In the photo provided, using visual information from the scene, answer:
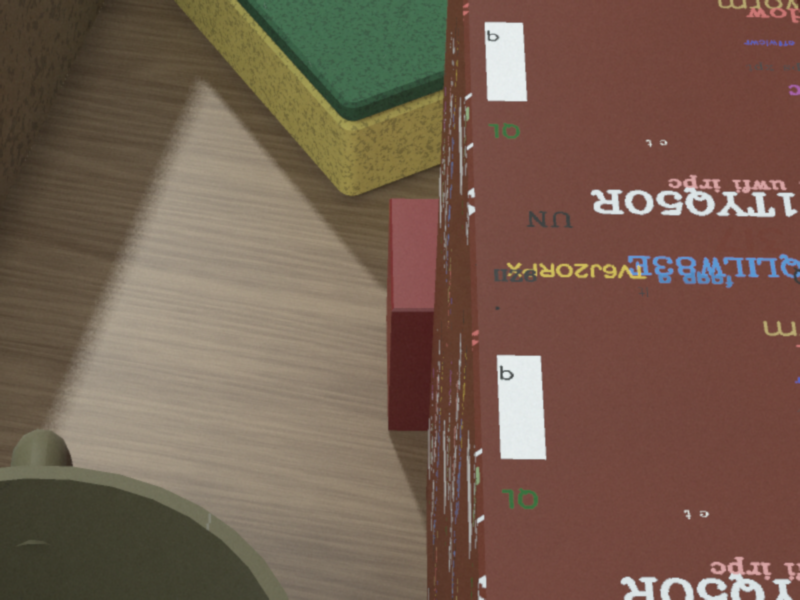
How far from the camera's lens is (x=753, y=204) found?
382 mm

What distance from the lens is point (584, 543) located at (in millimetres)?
335

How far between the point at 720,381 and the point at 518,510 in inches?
1.43

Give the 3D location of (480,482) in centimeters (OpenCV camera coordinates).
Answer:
(1.0, 2.3, 34.3)

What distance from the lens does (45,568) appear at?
46.5 cm

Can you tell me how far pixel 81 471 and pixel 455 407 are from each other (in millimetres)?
71

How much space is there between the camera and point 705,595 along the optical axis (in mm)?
330

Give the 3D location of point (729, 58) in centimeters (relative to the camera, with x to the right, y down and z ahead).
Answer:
(5.0, -3.7, 40.6)

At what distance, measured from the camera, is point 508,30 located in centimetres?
41.0

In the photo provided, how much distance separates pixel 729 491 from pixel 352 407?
0.268 metres

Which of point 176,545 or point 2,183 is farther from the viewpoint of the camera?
point 2,183

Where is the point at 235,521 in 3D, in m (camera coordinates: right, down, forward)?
(-0.036, 0.048, 0.580)

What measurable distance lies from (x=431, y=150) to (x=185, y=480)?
11.8cm

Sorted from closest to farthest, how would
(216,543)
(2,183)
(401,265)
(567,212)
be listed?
(567,212) < (216,543) < (401,265) < (2,183)

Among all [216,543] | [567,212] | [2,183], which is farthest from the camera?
[2,183]

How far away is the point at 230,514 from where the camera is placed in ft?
1.907

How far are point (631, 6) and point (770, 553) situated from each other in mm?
112

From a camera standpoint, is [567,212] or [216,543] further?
[216,543]

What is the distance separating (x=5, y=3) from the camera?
627mm

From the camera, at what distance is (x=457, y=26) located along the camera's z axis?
0.439 m

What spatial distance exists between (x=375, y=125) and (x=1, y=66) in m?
0.090

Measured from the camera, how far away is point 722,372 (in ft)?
1.173
